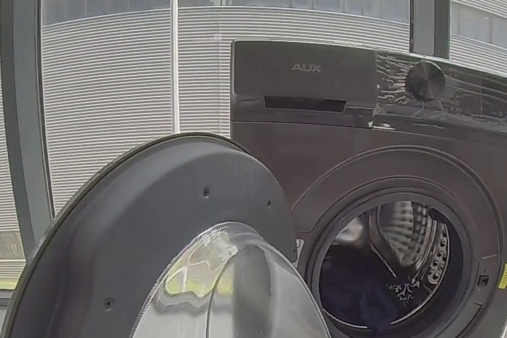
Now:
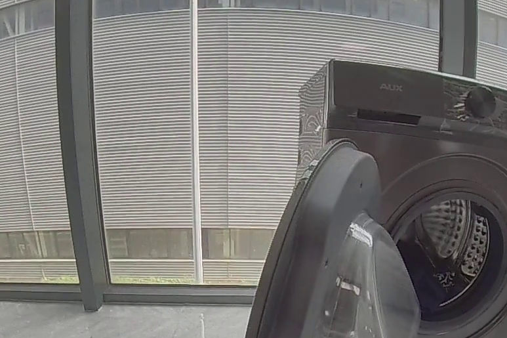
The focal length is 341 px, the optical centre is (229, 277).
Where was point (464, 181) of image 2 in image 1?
[409, 179]
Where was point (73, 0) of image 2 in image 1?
[17, 2]
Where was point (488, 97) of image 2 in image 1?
[435, 75]
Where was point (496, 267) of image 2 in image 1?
[455, 280]
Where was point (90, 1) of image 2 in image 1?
[39, 3]
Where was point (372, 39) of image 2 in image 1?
[337, 27]
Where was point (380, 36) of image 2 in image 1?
[346, 24]
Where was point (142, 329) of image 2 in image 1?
hidden
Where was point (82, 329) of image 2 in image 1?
hidden
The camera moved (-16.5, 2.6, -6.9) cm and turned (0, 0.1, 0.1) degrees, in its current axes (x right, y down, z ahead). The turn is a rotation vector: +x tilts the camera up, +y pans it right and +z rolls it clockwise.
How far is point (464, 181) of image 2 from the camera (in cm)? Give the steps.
In image 1: (409, 179)
Lens distortion: too large to triangulate
Estimated depth ≈ 57.0 cm
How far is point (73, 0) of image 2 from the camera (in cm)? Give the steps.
In image 1: (17, 2)
Lens distortion: too large to triangulate
Estimated depth ≈ 94.1 cm
